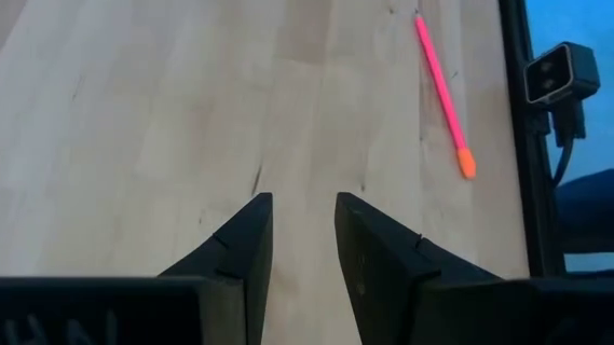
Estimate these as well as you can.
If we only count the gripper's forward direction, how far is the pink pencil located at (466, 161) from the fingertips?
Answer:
about 7.6in
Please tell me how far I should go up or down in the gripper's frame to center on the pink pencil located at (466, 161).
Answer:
2.2in down
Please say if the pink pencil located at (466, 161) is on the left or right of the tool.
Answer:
right
